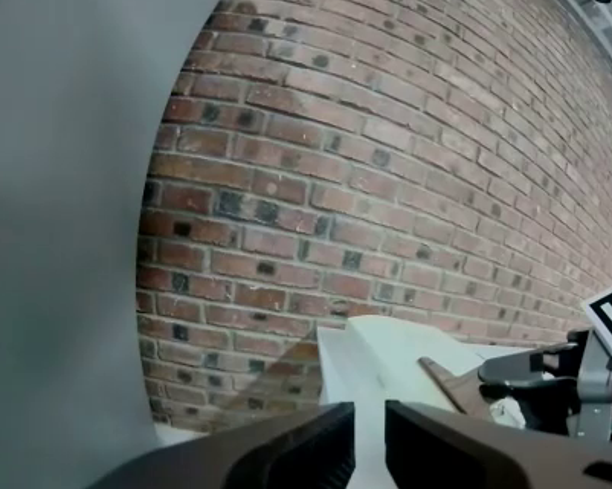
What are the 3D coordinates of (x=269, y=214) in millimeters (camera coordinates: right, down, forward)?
(-76, -62, 496)

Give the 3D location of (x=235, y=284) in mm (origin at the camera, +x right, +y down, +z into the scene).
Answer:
(-153, 83, 504)

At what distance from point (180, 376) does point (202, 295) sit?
23.1 cm

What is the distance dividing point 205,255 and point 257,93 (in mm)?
350

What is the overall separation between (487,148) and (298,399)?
859 mm

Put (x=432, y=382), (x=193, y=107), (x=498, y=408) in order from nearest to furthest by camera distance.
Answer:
(x=498, y=408), (x=432, y=382), (x=193, y=107)

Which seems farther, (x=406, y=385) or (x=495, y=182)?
(x=495, y=182)

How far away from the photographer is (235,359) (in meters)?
0.519

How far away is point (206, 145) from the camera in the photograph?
1.568 ft

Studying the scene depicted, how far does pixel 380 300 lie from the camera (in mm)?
522

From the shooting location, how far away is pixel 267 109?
18.76 inches

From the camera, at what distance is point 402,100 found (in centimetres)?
48.2

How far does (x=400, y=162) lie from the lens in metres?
0.496

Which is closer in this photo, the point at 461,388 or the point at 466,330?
the point at 461,388

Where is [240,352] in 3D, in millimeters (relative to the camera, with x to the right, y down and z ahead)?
(-165, 246, 517)

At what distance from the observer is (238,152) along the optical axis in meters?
0.482

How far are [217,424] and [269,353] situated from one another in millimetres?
289

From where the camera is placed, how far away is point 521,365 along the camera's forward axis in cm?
13.4

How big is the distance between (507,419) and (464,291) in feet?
1.492

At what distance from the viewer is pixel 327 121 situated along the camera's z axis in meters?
0.483

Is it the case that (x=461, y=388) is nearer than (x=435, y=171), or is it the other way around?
(x=461, y=388)

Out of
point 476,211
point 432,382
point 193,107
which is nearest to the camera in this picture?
point 432,382

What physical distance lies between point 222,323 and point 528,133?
1015 mm
